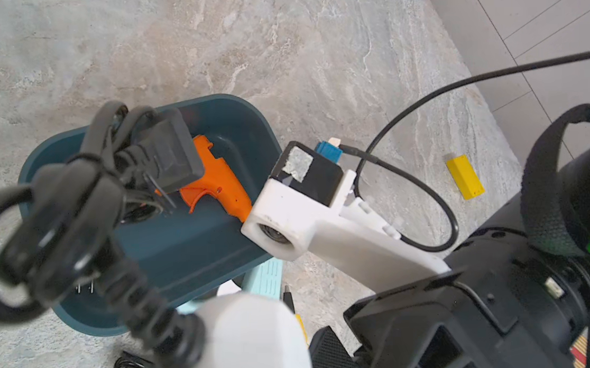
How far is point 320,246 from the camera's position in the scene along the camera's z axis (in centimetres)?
18.8

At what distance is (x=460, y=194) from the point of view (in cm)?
58.5

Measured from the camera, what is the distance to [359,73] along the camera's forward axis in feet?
1.841

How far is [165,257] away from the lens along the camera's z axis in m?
0.336

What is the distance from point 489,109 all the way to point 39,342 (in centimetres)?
74.7

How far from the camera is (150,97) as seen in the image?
0.377 metres

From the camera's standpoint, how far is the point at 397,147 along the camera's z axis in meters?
0.550

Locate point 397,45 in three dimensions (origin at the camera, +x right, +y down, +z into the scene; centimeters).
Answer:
(16.4, -21.8, 63.1)

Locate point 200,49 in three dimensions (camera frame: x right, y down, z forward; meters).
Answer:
(-0.121, -0.159, 0.429)

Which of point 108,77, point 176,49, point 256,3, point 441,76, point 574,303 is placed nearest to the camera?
point 574,303

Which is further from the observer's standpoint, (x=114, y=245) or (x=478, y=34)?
(x=478, y=34)

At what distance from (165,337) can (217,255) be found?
31.1cm

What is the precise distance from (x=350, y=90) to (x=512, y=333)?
0.443m

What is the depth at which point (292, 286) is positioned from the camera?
1.306ft

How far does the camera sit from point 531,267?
0.497 ft

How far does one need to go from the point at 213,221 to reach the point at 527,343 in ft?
0.949

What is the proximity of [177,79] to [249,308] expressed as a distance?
381mm

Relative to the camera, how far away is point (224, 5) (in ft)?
1.544

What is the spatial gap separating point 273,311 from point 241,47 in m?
0.441

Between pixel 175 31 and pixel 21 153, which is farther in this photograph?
pixel 175 31

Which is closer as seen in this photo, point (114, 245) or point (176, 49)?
point (114, 245)

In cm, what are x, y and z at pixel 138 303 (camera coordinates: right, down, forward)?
(-2.8, 2.0, 6.0)

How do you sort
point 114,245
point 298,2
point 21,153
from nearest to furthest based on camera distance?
point 114,245 < point 21,153 < point 298,2
